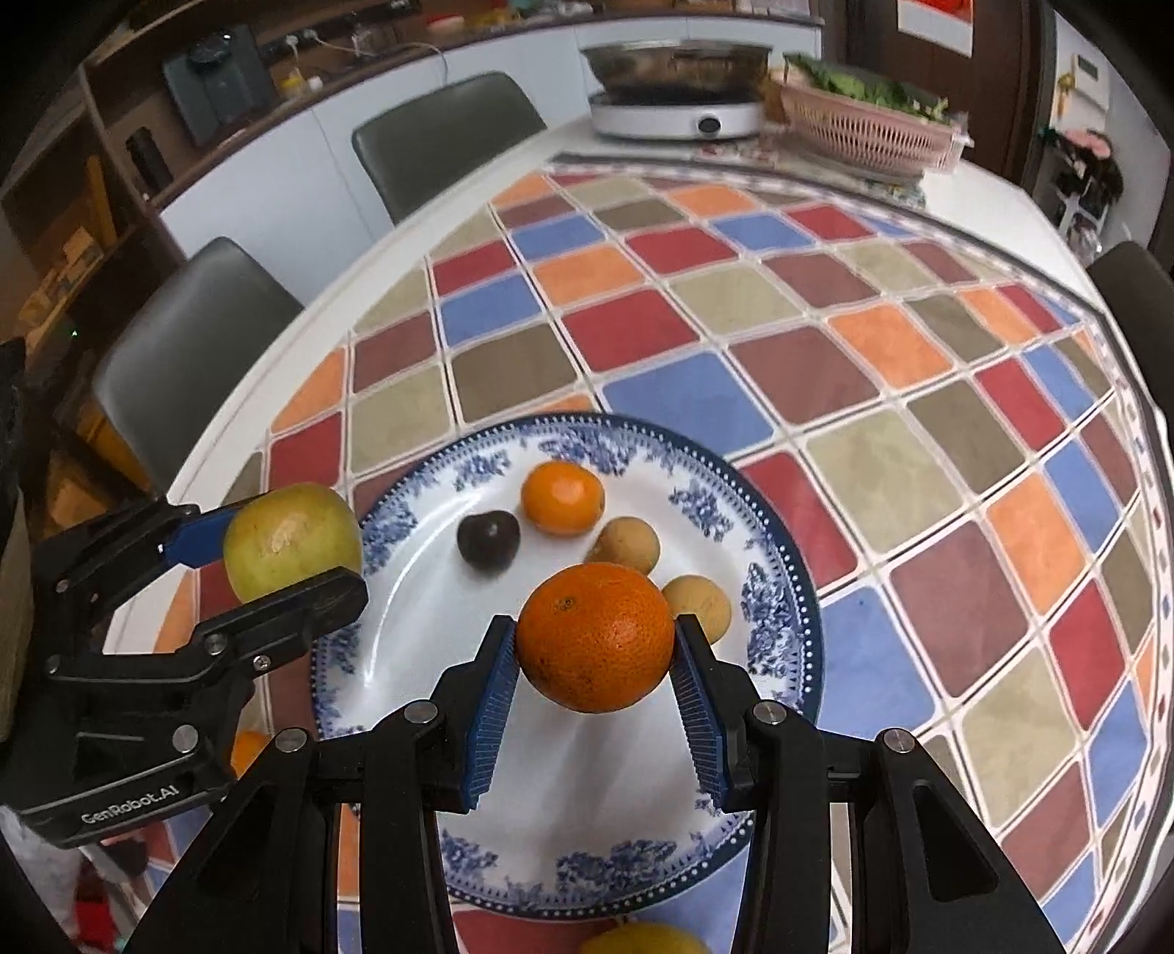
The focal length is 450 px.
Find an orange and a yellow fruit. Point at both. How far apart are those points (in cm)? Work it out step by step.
Orange: at (593, 641), depth ≈ 10.0 cm
Yellow fruit: at (299, 531), depth ≈ 11.0 cm
Difference across the image ≈ 8.7 cm
Depth difference = 11.0 - 10.0 = 1.0 cm
Total distance = sqrt(difference across the image^2 + depth difference^2) = sqrt(8.7^2 + 1.0^2) = 8.8 cm
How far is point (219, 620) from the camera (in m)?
0.083
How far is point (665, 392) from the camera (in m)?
0.230
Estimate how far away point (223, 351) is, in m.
0.520
